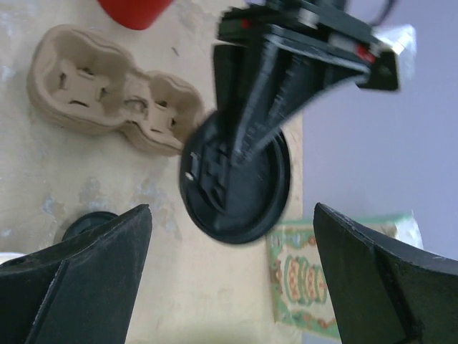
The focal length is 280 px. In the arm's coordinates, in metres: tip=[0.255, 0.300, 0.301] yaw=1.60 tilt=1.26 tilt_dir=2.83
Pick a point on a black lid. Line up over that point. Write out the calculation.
Black lid: at (236, 203)
Going straight down, the gripper lands at: (196, 214)
Error right in the picture ≈ 0.029 m
Error up in the picture ≈ 0.009 m
Picture right, in the arm's axes = (cos(yaw), sin(yaw)) = (cos(1.60), sin(1.60)) = (-0.029, 1.000)
Picture up, in the arm's axes = (-sin(yaw), cos(yaw)) = (-1.000, -0.029)
Move = error right × picture right + error up × picture up = 0.029 × (-0.029, 1.000) + 0.009 × (-1.000, -0.029) = (-0.010, 0.029) m
Goal = tip + move = (0.255, 0.300) + (-0.010, 0.029) = (0.245, 0.329) m
Length of the move = √((-0.010)² + 0.029²) = 0.031 m
Lined up already (within 0.02 m)? 0.031 ≥ 0.02, so no
